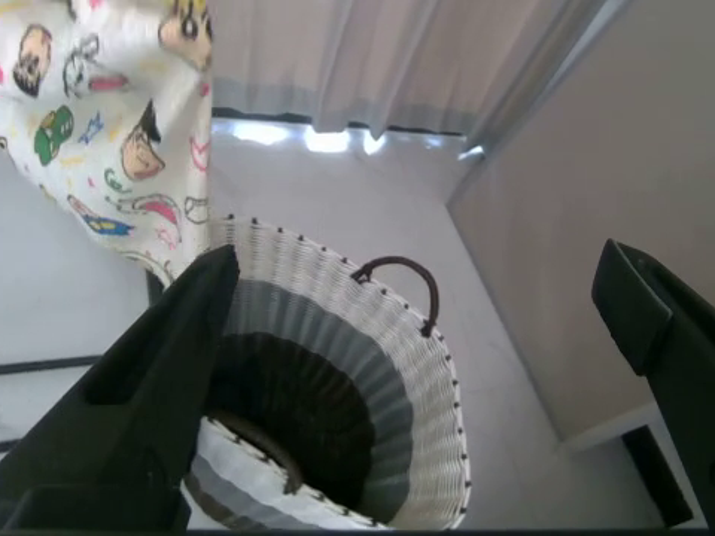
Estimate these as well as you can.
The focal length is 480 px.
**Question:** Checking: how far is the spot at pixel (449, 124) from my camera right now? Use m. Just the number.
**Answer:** 1.658

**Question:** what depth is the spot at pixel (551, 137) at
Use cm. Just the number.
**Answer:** 118.7

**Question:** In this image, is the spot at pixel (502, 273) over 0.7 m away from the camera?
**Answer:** Yes.

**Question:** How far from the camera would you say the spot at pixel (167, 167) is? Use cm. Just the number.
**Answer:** 29.4

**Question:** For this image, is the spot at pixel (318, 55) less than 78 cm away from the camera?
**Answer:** No.

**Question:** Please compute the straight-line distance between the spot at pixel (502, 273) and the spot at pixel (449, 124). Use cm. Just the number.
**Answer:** 61.0

